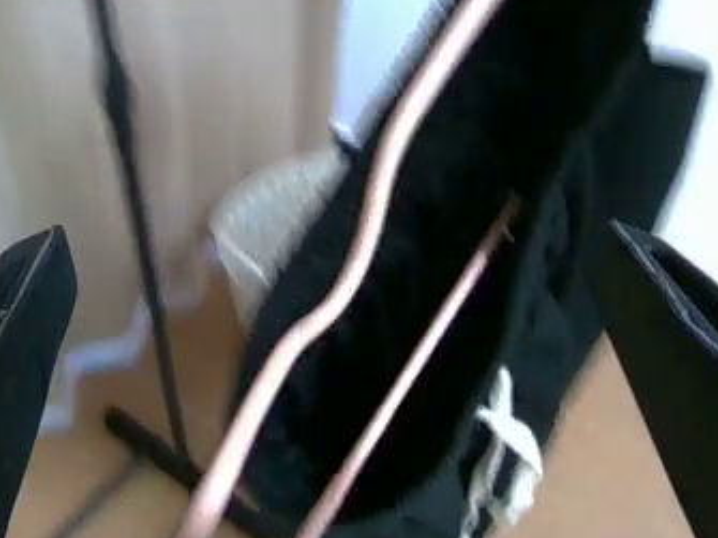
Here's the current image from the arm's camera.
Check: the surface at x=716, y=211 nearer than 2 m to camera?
Yes
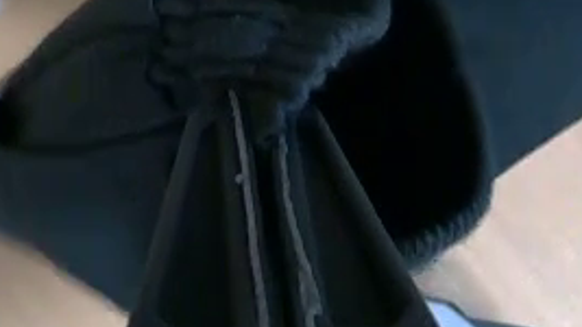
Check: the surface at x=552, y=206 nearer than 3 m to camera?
Yes
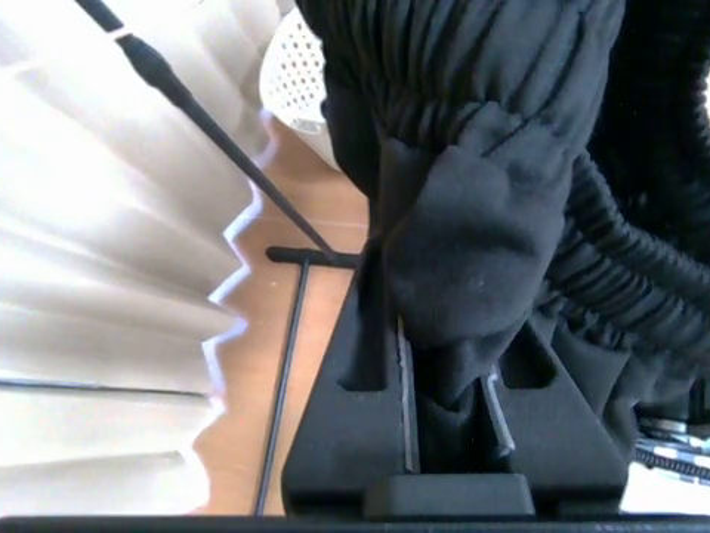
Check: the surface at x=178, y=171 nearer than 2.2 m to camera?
Yes
